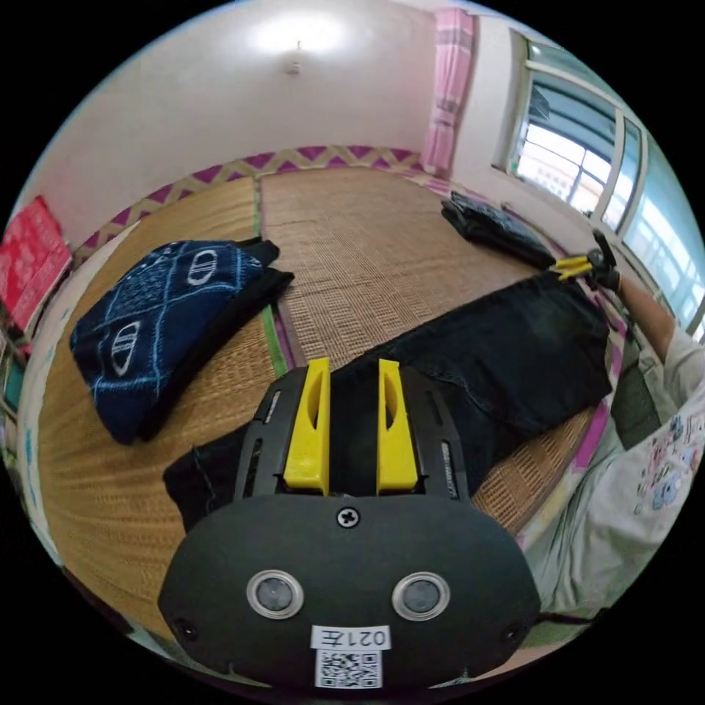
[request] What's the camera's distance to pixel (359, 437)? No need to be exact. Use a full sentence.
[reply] The camera is separated from pixel (359, 437) by 23 cm.
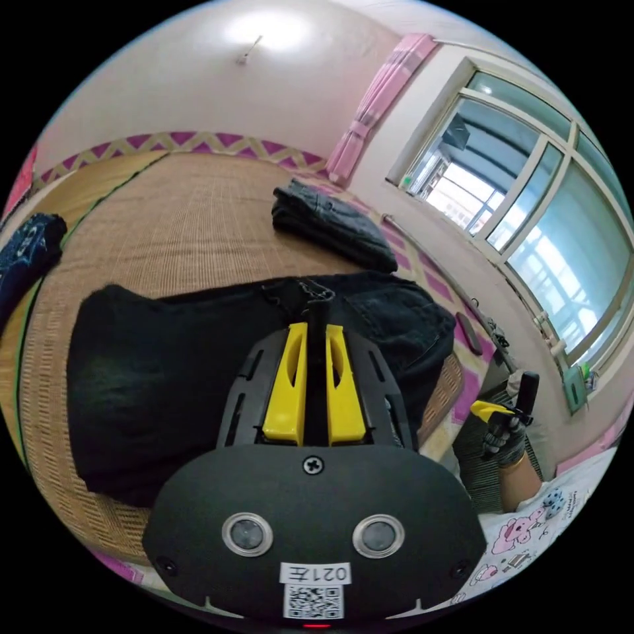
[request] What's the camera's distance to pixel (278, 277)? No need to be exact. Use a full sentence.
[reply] The camera is separated from pixel (278, 277) by 34 cm.
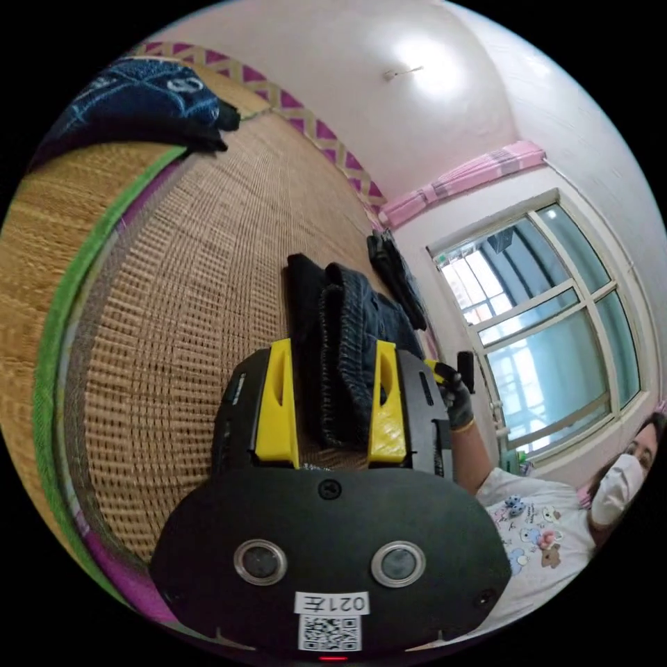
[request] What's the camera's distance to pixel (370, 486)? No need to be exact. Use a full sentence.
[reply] The camera is separated from pixel (370, 486) by 5 cm.
